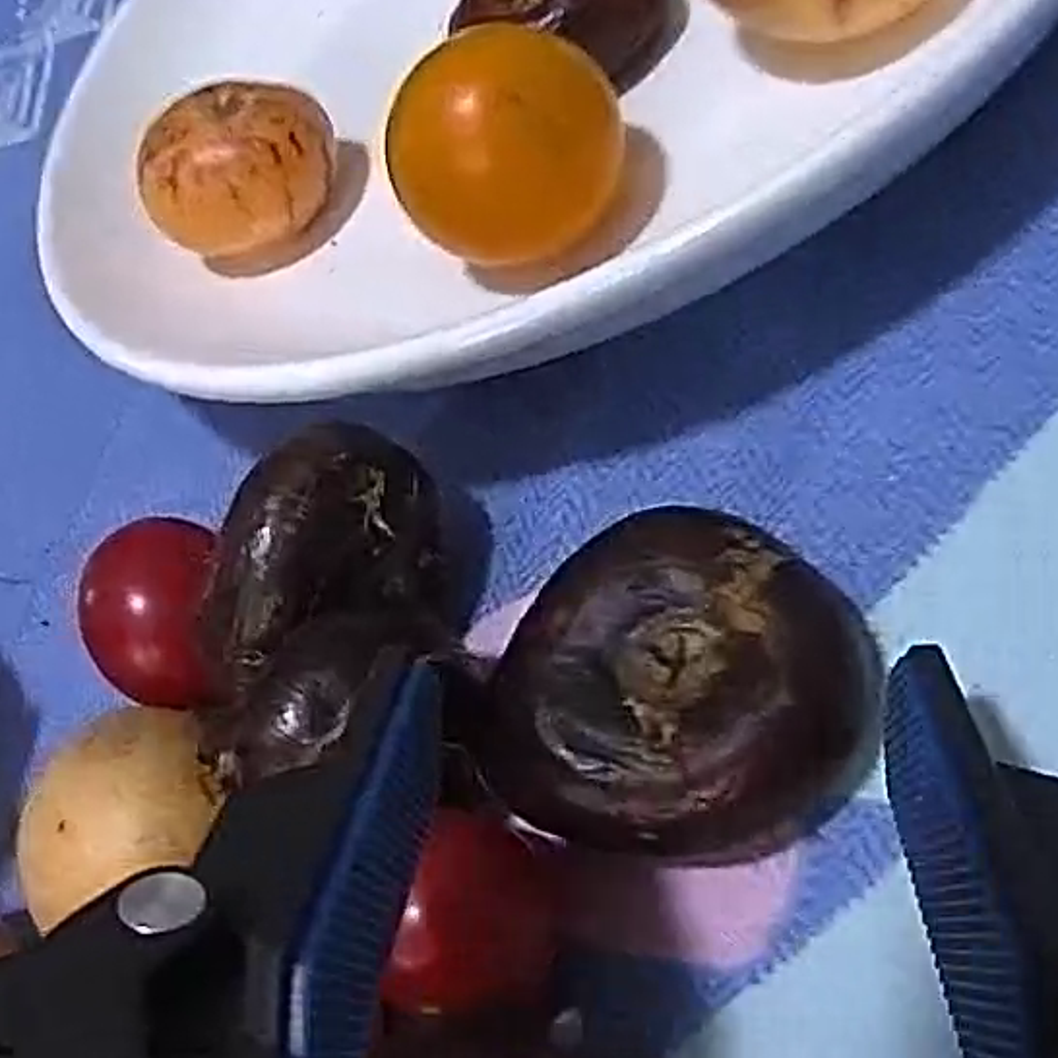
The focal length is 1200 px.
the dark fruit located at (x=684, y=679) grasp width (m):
0.044
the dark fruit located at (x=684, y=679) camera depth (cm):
13.4
